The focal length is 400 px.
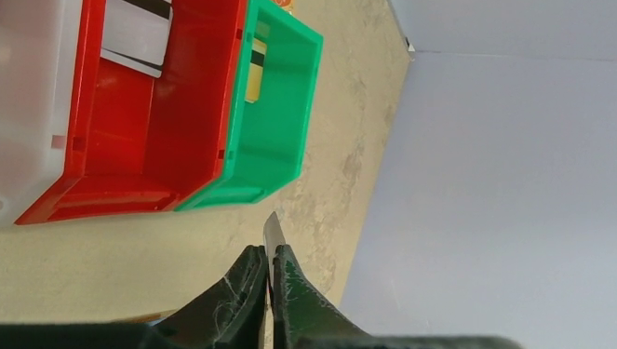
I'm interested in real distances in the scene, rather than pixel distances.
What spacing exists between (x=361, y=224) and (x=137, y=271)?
56.3cm

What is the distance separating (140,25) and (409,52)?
70.5 centimetres

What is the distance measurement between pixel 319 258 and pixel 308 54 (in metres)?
0.398

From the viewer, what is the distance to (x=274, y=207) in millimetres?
527

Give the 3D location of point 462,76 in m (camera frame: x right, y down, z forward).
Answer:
(0.327, -0.208, 0.872)

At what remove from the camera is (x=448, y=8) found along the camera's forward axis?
0.748 meters

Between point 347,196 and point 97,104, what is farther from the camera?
point 347,196

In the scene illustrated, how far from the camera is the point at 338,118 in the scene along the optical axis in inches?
25.39

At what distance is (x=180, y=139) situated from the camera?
1.009ft

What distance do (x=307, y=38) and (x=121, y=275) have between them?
0.883ft

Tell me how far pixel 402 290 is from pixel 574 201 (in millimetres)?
345

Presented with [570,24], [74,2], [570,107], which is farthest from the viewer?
[570,107]

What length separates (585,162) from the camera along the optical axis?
72.8 centimetres

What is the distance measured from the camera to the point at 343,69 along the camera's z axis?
0.627 meters

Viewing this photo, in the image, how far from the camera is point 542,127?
0.776m

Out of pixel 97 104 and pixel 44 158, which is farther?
pixel 97 104

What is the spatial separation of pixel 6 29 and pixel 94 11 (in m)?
0.055

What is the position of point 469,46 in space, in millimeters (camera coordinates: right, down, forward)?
(333, -264, 848)

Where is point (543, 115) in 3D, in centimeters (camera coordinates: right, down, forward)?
(44.9, -11.1, 78.1)

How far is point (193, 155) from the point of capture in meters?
0.301

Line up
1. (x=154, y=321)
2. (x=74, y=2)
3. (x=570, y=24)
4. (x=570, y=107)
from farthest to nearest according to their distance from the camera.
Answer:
(x=570, y=107) > (x=570, y=24) > (x=154, y=321) > (x=74, y=2)

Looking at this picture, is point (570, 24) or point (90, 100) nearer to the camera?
point (90, 100)

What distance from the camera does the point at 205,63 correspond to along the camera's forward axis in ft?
0.979
